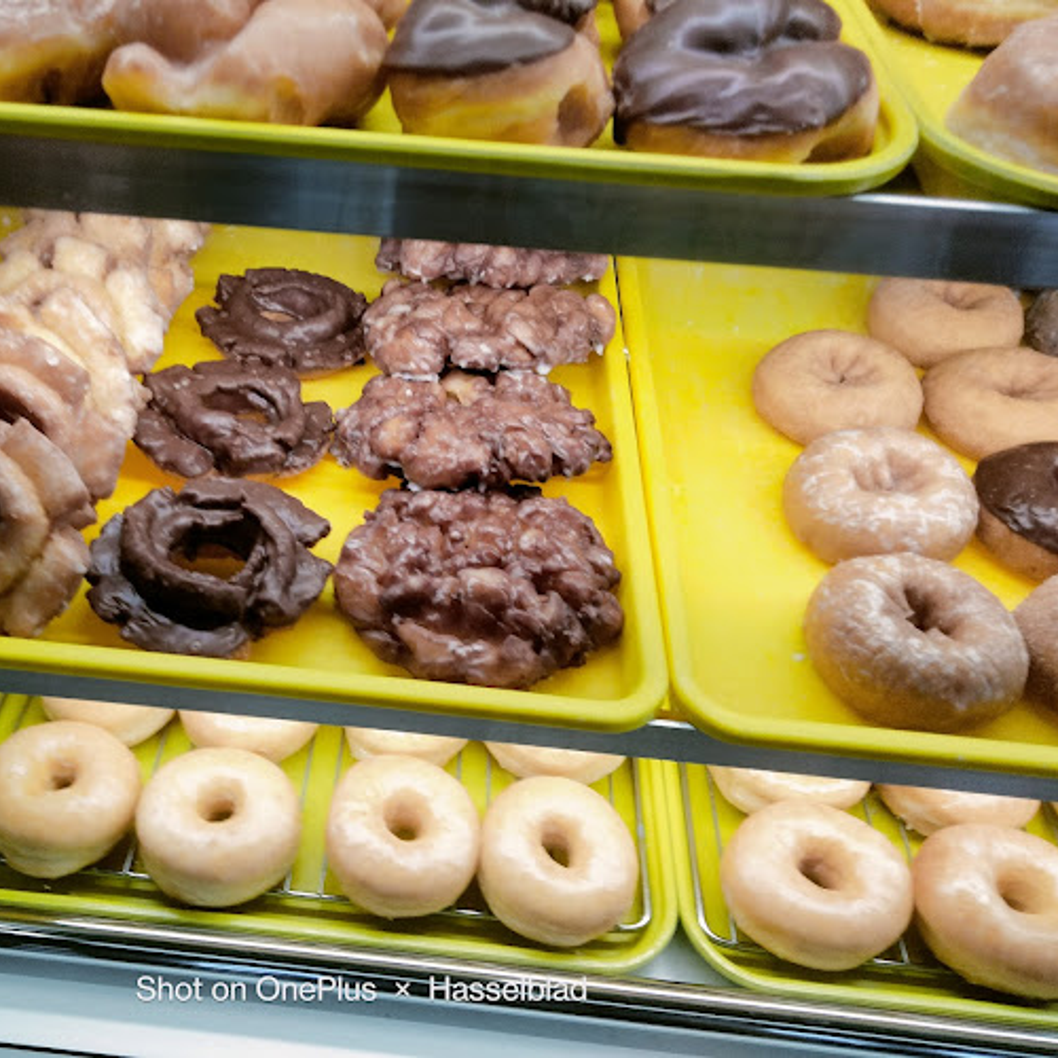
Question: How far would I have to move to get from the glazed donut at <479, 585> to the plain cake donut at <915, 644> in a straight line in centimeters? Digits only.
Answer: 18.5

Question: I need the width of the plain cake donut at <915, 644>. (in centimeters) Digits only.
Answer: 9.8

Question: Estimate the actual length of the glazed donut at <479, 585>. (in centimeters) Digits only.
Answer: 12.4

